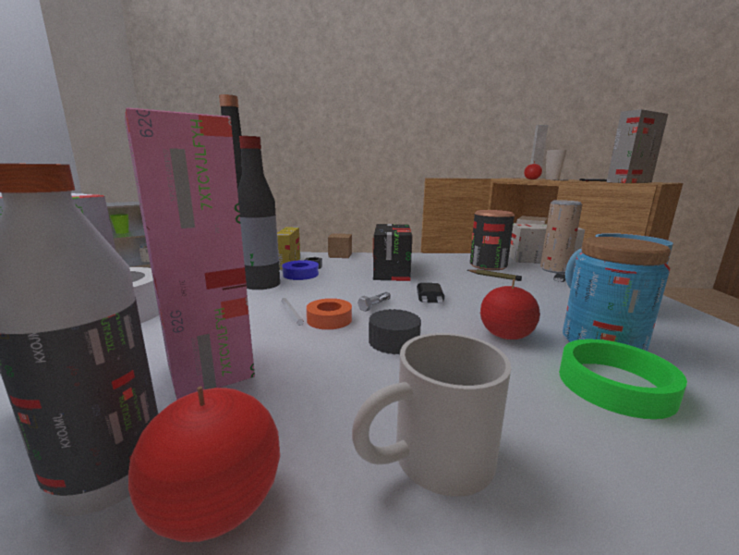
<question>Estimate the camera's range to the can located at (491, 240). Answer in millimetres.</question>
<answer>672 mm.</answer>
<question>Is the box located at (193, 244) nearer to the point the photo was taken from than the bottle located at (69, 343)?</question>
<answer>No.</answer>
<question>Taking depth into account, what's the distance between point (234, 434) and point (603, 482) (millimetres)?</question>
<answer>228 mm.</answer>
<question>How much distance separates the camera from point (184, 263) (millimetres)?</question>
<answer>273 mm.</answer>
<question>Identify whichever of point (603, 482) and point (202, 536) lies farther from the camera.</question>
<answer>Point (603, 482).</answer>
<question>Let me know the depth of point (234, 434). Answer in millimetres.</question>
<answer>175 mm.</answer>
